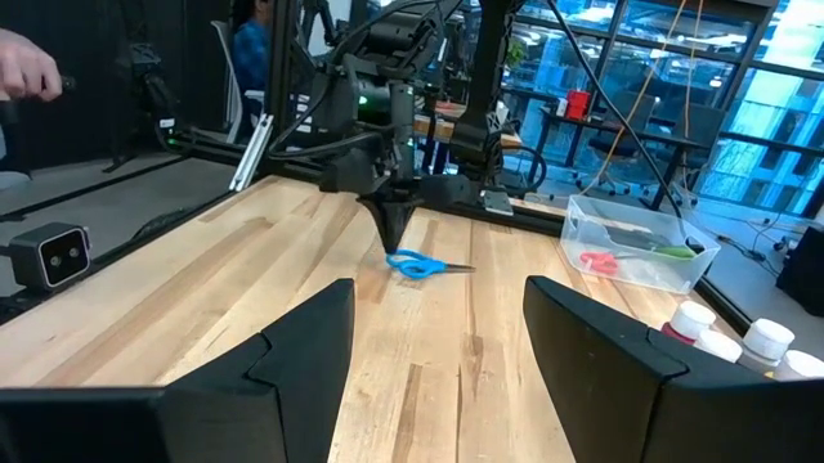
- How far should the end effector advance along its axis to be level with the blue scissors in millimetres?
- ~387 millimetres
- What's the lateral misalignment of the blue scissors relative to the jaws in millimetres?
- 1 millimetre left
